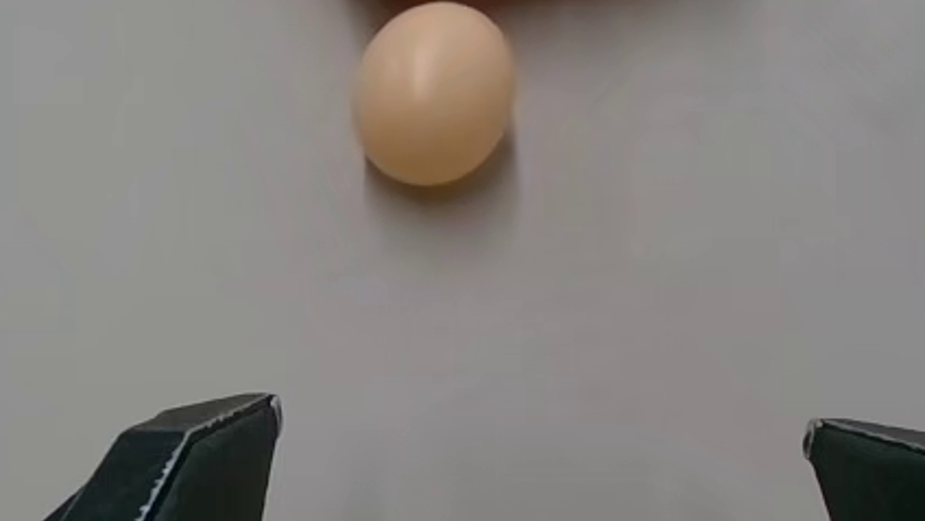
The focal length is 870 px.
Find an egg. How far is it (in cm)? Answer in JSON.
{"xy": [435, 86], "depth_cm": 20.0}
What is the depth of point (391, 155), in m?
0.20
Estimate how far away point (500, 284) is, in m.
0.21
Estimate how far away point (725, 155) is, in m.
0.25
